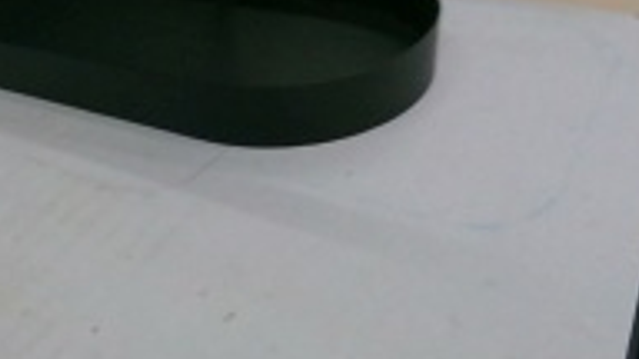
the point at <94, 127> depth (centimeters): 33
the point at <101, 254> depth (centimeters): 26
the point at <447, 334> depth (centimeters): 23
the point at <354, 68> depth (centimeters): 37
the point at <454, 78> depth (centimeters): 36
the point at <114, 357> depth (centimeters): 22
